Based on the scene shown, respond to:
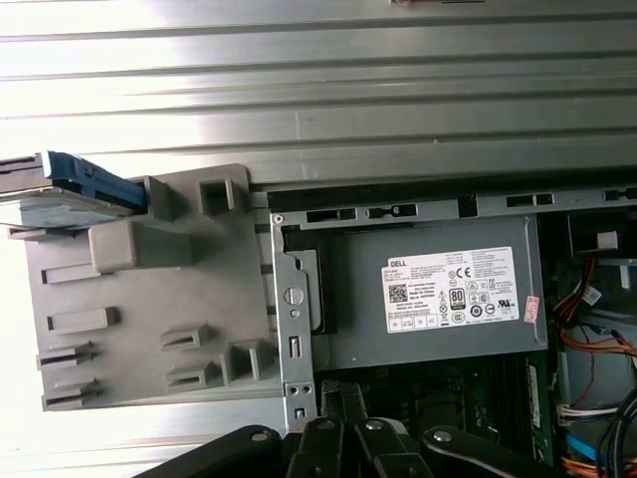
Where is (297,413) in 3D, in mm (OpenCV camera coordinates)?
(-11, 89, 205)

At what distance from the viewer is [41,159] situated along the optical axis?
225 mm

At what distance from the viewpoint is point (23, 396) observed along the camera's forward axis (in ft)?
1.212

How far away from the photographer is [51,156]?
0.706 feet

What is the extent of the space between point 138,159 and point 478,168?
331mm

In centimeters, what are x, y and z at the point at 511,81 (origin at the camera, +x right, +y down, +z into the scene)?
(19.2, -16.3, 39.0)

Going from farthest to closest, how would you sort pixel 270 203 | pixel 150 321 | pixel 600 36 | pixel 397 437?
pixel 600 36
pixel 150 321
pixel 270 203
pixel 397 437

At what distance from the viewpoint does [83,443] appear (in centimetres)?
36.9

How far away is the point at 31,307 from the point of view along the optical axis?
372 mm

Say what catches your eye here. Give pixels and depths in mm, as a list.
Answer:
- disk [71, 190]: 237 mm

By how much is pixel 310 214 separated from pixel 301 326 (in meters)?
0.060

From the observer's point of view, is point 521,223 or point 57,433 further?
point 57,433

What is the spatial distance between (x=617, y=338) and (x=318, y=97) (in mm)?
345

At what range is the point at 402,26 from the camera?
38.9 cm

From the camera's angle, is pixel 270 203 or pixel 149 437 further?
pixel 149 437

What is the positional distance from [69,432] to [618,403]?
0.486 meters

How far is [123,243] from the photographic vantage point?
0.234 meters

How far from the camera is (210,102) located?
0.383m
